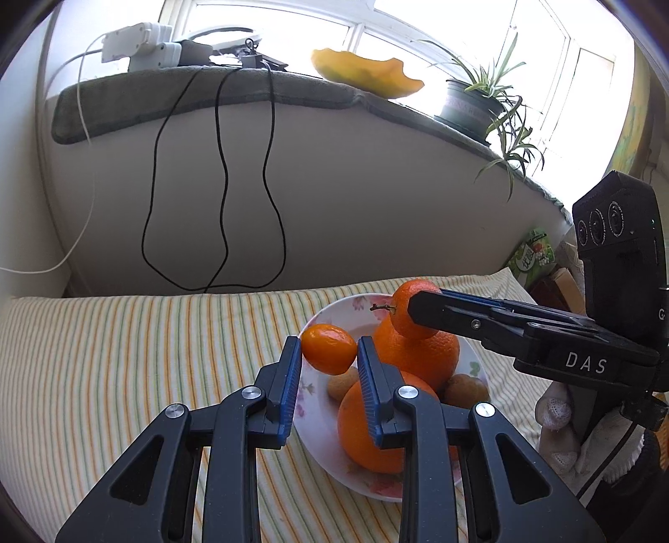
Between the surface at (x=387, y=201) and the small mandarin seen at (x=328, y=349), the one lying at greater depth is the surface at (x=387, y=201).
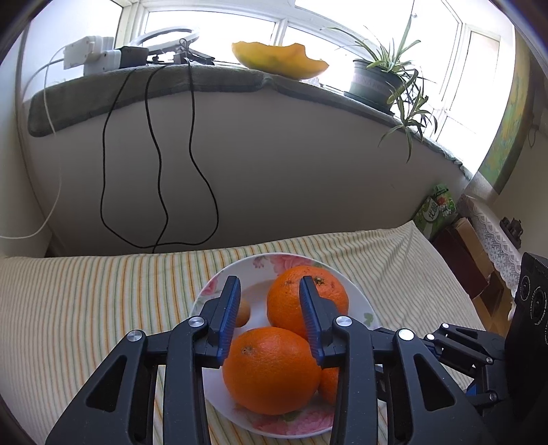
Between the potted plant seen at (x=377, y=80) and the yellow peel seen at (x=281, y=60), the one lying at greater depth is the potted plant.
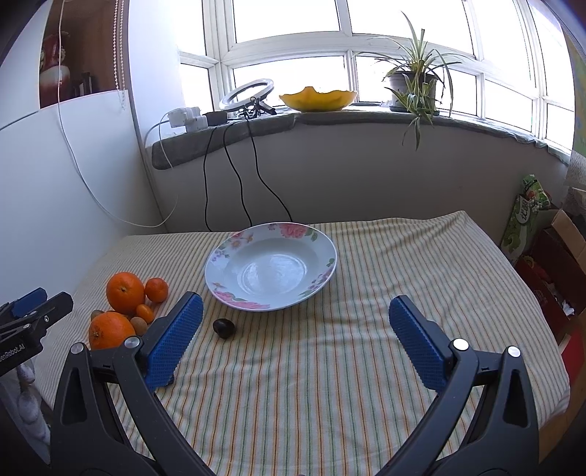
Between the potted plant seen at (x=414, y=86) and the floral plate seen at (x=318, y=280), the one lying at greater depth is the potted plant.
